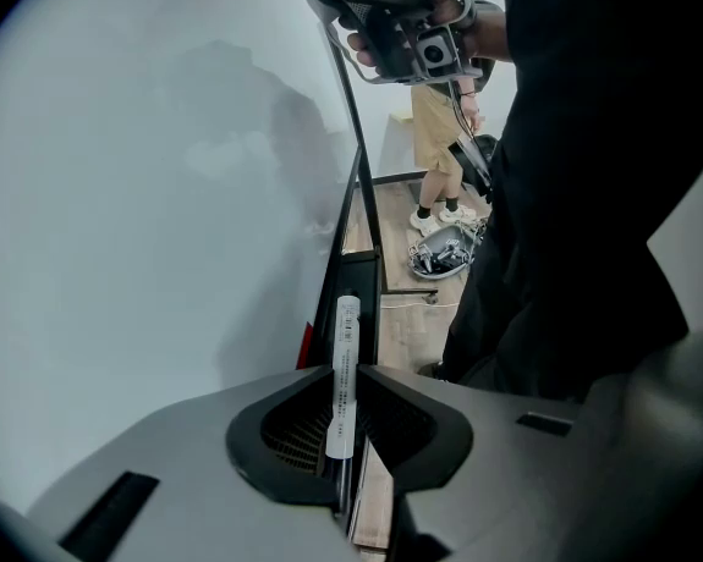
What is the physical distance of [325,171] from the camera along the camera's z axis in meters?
0.189

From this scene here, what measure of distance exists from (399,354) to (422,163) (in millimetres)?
1115

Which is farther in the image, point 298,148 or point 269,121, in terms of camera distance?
point 298,148

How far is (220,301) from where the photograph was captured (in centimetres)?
6.8

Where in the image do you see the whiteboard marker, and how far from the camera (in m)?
[346, 339], 0.114 m

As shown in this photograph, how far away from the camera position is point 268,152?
0.324 ft

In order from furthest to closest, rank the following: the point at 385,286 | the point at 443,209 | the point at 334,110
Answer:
the point at 443,209, the point at 385,286, the point at 334,110

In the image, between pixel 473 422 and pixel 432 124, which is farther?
pixel 432 124

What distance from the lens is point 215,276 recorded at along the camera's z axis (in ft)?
0.218

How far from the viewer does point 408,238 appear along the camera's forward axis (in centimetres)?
120.9

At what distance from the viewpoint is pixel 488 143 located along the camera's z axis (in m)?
1.204

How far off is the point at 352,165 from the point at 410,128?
160.9cm

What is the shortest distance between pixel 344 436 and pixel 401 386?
0.059m

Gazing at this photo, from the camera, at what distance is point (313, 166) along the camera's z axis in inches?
6.30

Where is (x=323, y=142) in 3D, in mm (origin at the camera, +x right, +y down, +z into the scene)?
(-33, -167, 188)

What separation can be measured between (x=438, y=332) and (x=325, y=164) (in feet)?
2.827

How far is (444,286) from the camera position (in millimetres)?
948

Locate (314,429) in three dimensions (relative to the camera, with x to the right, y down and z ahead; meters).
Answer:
(-0.019, 0.083, 0.086)
